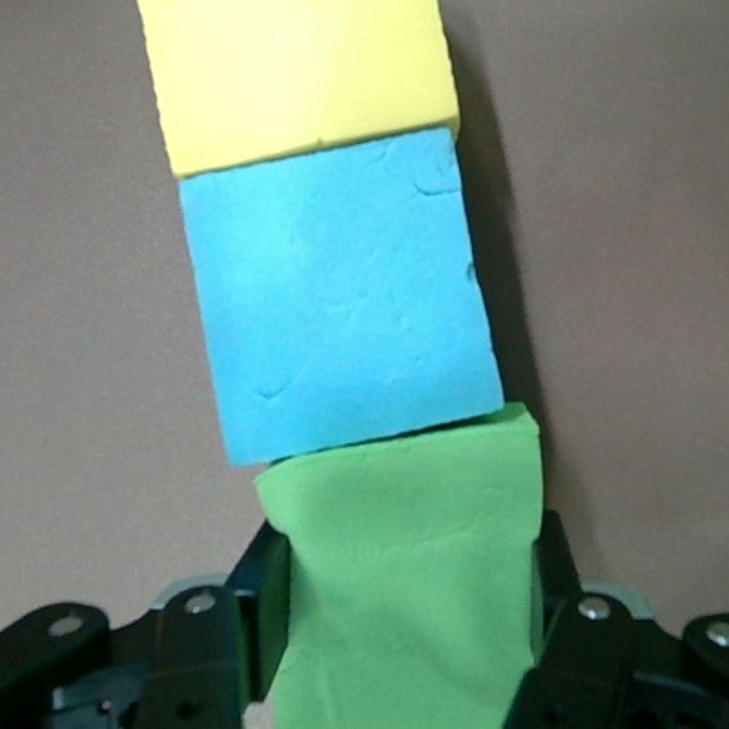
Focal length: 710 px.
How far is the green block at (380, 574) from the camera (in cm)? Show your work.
Actual span ≈ 4.8 cm
Edge pixels: (293, 580), (536, 564)
Span in the image = sqrt((536 - 293)^2 + (580 - 564)^2) = 244 px
Depth = focal length * actual span / span in the image = 710 * 4.8 / 244 = 14.0 cm
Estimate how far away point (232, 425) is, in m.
0.144
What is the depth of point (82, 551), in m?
0.198
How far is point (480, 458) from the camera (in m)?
0.139
